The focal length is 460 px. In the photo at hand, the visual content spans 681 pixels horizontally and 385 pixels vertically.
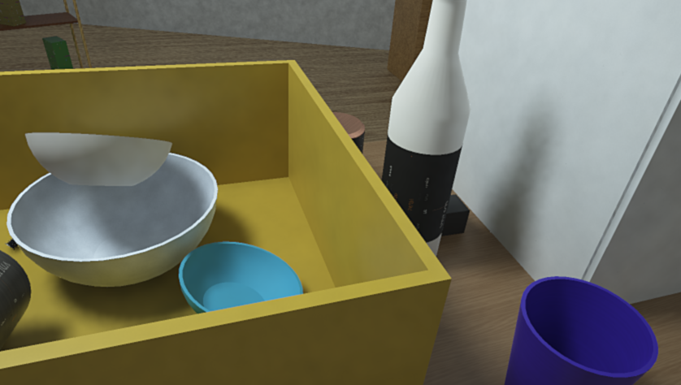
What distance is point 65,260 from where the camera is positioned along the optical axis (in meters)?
0.389

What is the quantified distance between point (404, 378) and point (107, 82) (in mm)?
445

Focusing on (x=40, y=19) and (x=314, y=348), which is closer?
(x=314, y=348)

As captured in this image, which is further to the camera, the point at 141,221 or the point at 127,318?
the point at 141,221

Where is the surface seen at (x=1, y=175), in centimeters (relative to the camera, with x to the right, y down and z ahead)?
(-39.7, -2.0, 53.8)

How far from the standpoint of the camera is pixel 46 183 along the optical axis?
0.492 metres

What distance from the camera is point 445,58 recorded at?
40.7 cm

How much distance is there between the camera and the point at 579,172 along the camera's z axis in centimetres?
43.9

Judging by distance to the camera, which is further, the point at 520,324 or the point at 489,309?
the point at 489,309

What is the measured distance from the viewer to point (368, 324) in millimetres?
268

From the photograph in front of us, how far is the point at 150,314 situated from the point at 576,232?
1.383 feet

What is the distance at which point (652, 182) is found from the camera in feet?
1.279

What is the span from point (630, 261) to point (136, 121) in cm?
55.9

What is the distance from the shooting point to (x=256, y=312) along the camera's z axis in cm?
23.9

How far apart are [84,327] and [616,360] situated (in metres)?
0.454

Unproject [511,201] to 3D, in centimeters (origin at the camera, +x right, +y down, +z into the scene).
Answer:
(20.2, 1.1, 54.3)

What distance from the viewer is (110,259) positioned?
394 millimetres
